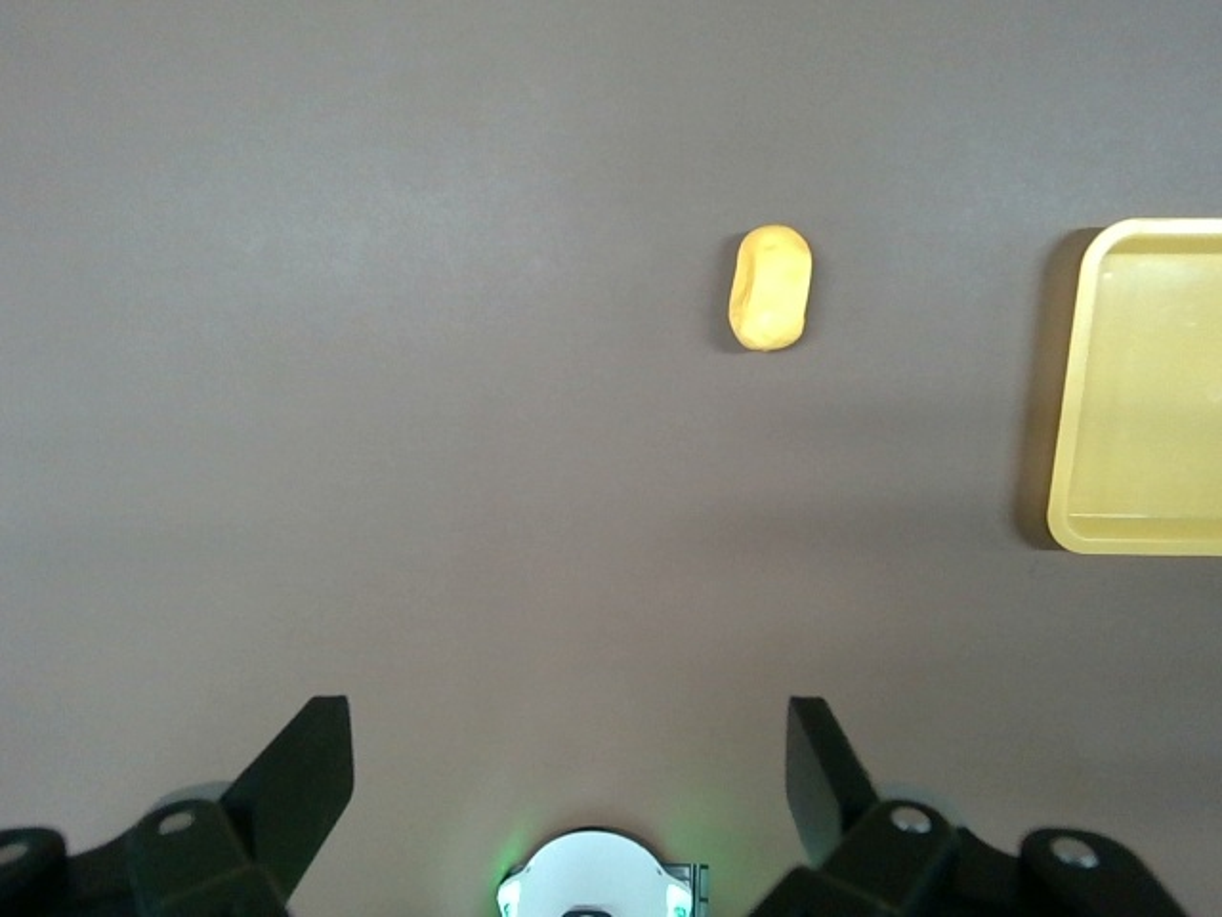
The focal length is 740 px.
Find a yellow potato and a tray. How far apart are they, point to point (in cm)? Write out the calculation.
Yellow potato: pixel (770, 291), depth ≈ 54.7 cm
Tray: pixel (1138, 438), depth ≈ 59.4 cm
Gap in the image plane ≈ 32.7 cm
Depth gap = 59.4 − 54.7 = 4.7 cm
Straight-line distance = √(gap in the image plane² + depth gap²) = √(32.7² + 4.7²) = 33.0 cm
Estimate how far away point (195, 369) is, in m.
0.624
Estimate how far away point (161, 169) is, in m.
0.590
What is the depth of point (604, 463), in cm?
62.4
